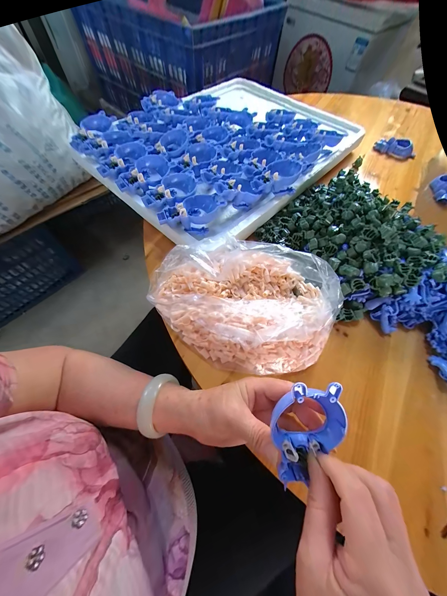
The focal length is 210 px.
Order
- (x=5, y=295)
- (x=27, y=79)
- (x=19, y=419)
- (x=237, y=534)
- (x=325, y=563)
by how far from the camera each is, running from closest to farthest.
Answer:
(x=325, y=563)
(x=19, y=419)
(x=237, y=534)
(x=27, y=79)
(x=5, y=295)

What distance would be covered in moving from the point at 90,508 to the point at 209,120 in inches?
25.10

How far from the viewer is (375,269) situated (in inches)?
11.54

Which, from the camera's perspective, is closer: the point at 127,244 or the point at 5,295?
the point at 5,295

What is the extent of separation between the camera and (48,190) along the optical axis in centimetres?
76.5

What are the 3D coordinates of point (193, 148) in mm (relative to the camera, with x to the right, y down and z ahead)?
(-58, -293, 404)

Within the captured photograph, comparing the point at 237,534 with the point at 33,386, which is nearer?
the point at 33,386

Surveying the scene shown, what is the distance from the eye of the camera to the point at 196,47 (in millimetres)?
765

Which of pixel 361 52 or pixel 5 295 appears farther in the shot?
pixel 361 52

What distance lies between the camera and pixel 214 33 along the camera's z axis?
0.818m

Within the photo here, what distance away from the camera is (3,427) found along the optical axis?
0.568 ft

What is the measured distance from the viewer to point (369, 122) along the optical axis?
2.113 ft

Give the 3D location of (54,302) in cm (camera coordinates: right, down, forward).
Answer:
(-95.7, 2.7, 117.2)

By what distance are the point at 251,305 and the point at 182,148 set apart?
33.3 centimetres

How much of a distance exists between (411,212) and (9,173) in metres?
1.123

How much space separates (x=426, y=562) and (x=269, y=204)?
0.463 m

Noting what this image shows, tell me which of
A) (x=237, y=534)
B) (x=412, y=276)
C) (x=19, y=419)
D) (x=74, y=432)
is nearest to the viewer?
(x=19, y=419)

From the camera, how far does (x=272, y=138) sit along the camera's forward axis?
408 mm

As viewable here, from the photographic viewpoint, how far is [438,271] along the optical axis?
28.9cm

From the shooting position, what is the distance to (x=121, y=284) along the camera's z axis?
49.03 inches

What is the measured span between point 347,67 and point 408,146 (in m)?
1.117

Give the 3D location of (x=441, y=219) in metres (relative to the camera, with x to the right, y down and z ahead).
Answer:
(0.473, -0.171, 0.451)

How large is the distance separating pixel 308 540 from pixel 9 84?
1.195 metres
